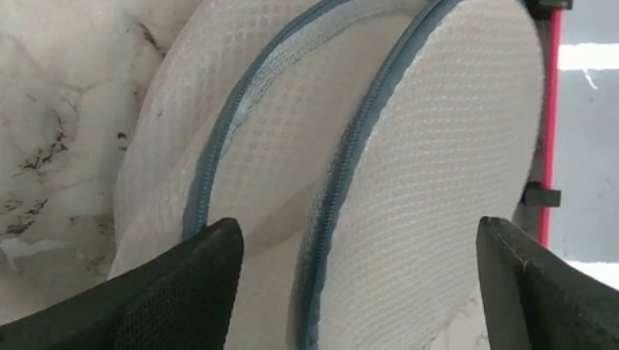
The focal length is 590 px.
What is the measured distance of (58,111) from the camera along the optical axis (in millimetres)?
185

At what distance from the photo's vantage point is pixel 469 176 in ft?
0.697

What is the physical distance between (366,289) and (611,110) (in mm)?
339

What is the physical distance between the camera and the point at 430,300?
8.81 inches

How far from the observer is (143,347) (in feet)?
0.305

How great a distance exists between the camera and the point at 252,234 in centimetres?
18.0

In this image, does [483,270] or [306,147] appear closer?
[483,270]

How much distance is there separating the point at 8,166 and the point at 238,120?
6.5 cm

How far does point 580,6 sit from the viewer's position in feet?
1.354

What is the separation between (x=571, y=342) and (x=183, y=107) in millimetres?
141

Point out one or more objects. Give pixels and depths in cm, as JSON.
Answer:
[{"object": "laundry bag", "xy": [349, 150], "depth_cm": 15.4}]

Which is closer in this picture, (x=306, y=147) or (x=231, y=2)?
(x=306, y=147)

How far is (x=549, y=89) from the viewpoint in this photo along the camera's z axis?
1.364 feet

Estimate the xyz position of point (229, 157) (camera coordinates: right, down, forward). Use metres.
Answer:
(-0.022, -0.005, 0.174)

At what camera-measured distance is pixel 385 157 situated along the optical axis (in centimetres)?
16.6

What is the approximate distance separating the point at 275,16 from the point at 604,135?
33.1 centimetres

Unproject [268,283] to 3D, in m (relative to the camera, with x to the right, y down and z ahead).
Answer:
(-0.012, 0.033, 0.185)

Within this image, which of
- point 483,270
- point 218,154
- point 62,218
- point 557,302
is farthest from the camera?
point 62,218
